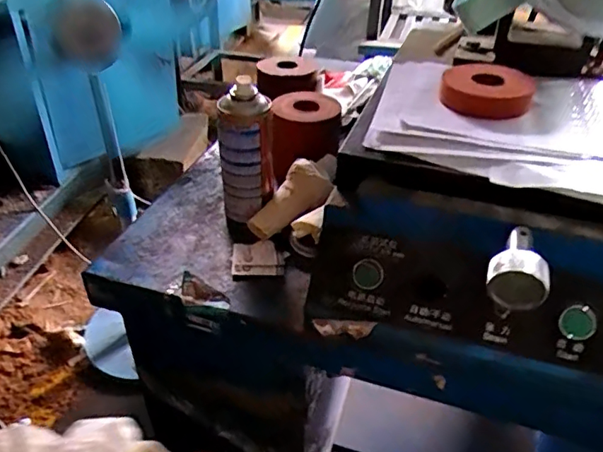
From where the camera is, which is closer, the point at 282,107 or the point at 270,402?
the point at 270,402

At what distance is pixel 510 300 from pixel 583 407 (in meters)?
0.14

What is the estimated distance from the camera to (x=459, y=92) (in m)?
0.55

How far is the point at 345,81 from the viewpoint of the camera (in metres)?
1.01

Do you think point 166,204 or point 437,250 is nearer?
point 437,250

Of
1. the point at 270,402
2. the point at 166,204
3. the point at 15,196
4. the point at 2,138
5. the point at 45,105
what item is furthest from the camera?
the point at 15,196

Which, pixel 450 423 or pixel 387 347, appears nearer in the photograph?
pixel 387 347

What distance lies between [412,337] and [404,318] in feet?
0.07

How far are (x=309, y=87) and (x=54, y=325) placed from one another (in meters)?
0.99

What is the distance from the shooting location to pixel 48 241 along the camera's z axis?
1.60m

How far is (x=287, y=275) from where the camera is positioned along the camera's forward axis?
0.60 metres

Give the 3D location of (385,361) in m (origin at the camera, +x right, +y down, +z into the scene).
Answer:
(0.083, 0.134, 0.519)

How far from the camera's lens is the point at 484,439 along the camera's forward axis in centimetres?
98.0

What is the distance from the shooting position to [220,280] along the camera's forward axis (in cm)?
59.7

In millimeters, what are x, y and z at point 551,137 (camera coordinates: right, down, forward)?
(248, -88, 520)

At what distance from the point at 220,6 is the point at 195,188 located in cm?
163.4

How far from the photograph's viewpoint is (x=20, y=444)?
0.969 feet

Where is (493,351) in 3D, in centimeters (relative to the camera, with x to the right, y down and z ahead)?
(17.3, 11.3, 47.3)

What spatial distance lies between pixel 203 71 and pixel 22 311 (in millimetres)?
1340

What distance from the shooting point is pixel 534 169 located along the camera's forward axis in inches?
18.81

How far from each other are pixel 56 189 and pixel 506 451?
1.32 meters

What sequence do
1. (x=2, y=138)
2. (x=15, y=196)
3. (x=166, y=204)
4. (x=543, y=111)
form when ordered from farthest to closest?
(x=15, y=196), (x=2, y=138), (x=166, y=204), (x=543, y=111)

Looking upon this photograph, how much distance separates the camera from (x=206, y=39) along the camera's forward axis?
7.024ft
